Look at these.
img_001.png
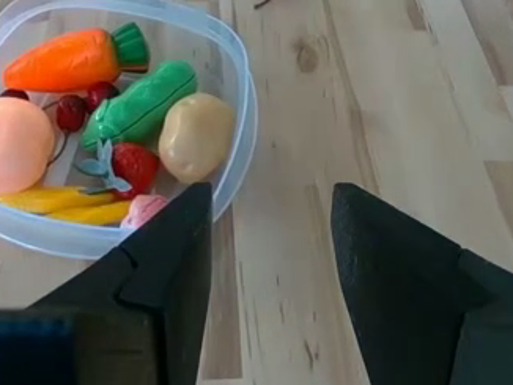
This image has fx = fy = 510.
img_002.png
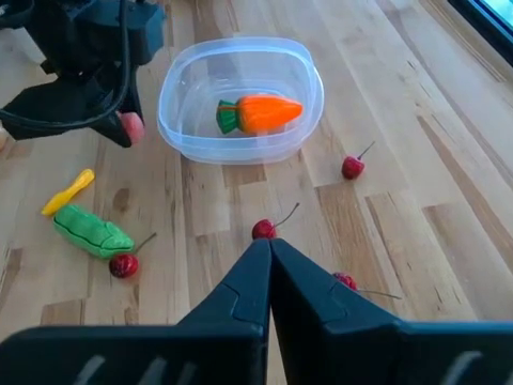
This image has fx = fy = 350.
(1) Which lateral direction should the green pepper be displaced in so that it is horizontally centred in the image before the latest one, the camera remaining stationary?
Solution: right
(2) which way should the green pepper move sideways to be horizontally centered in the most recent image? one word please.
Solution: right
